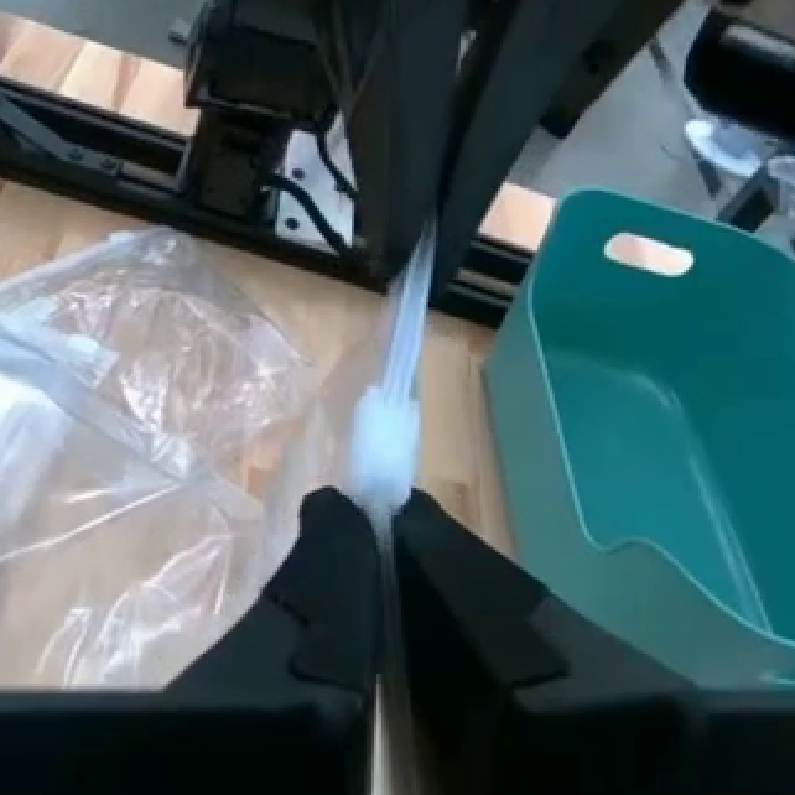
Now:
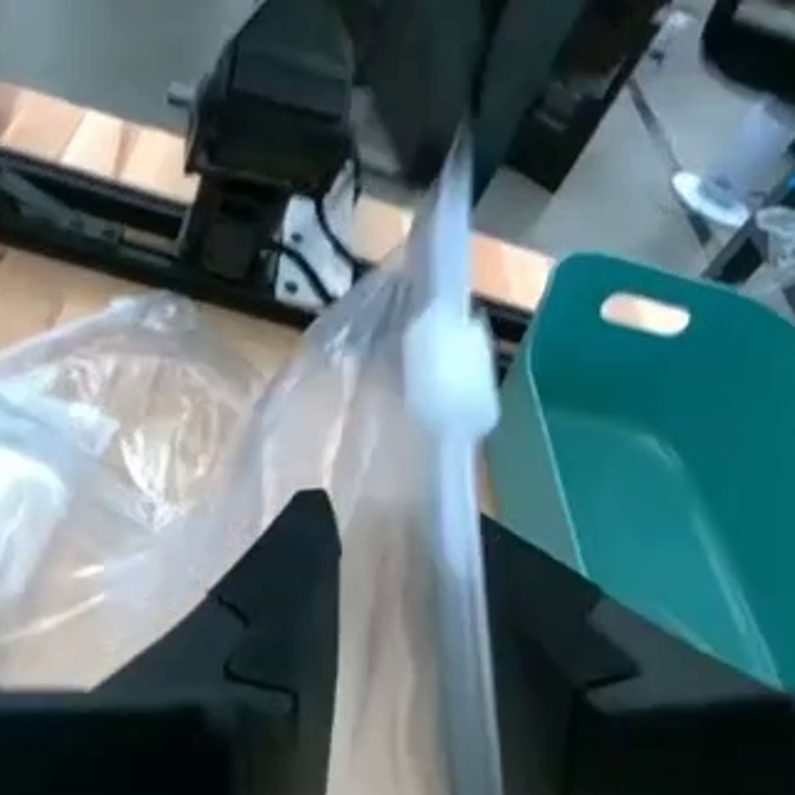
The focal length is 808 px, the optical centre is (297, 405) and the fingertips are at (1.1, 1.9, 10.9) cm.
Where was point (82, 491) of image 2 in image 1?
[81, 420]
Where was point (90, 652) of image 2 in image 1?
[89, 573]
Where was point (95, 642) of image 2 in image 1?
[94, 564]
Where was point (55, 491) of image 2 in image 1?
[53, 420]
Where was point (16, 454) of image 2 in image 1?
[14, 383]
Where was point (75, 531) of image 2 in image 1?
[73, 457]
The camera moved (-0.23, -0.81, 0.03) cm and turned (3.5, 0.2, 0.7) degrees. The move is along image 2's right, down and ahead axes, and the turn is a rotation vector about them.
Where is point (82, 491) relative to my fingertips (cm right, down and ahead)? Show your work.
In image 1: (81, 420)
Lens distortion: small
Without the rotation = (81, 420) rotated by (-3.5, -0.2, -0.7) degrees = (78, 472)
Disparity in y = 472 - 491 = -19 px
Pixels from centre = 472 - 405 = 67 px
Depth = (focal length * move down - pixels from centre * move ahead) / disparity = (808 * (-0.81) - 67 * 0.03) / (-19) = (-654.48 - 2.01) / (-19) = -656.49 / (-19) = 34.6 cm
Right of the camera = (x - centre x) * depth / focal length = (82 - 297) * 34.6 / 808 = -9.2 cm
Down from the camera = (y - centre y) * depth / focal length = (491 - 405) * 34.6 / 808 = 3.7 cm
Offset = (right, down, depth) - fingertips = (-9.2, 3.7, 34.6) - (1.1, 1.9, 10.9) = (-10.3, 1.8, 23.7) cm
Between the fingers? no
